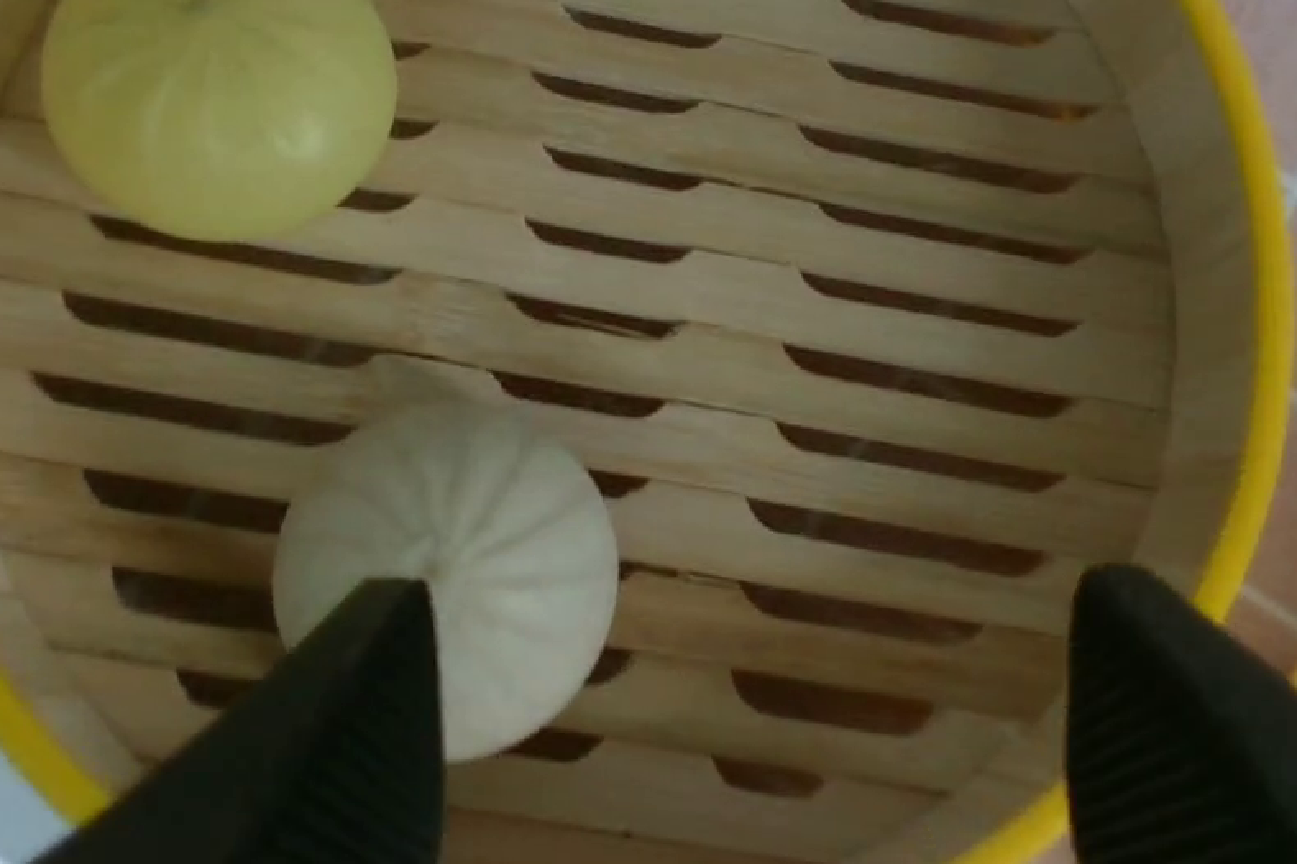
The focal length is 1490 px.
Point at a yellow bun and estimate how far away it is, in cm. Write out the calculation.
Pixel: (215, 40)
Edges: (43, 82), (394, 82)
Size in the image = 394 - 43 = 351 px
Actual size ≈ 5.4 cm
Distance = focal length · actual size / size in the image = 1490 · 5.4 / 351 = 22.9 cm
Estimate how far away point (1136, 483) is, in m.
0.263
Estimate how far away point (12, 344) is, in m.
0.252
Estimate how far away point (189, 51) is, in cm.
23.1
